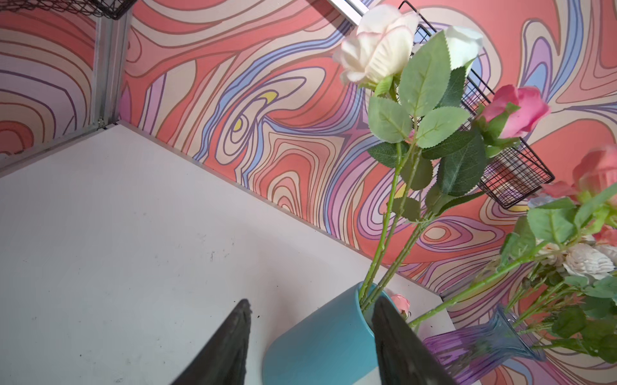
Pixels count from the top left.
**Question:** Estimate depth: the vase at (320,340). In cm, please. A rough figure will do.
**Answer:** It's roughly 25 centimetres from the lens.

**Question:** Estimate depth: the surface at (240,326). In cm, please. A rough figure will do.
**Answer:** It's roughly 8 centimetres from the lens.

**Question:** Estimate depth: the surface at (114,232). In cm, please. A rough figure will do.
**Answer:** It's roughly 34 centimetres from the lens.

**Question:** Estimate depth: the surface at (342,190). In cm, please. A rough figure will do.
**Answer:** It's roughly 63 centimetres from the lens.

**Question:** Estimate depth: the surface at (445,66). In cm, please. A rough figure will do.
**Answer:** It's roughly 18 centimetres from the lens.

**Question:** Estimate depth: the surface at (566,49). In cm, please. A rough figure will do.
**Answer:** It's roughly 45 centimetres from the lens.

**Question:** the camera and the surface at (464,187) less than 14 centimetres apart? Answer yes or no.
**Answer:** no

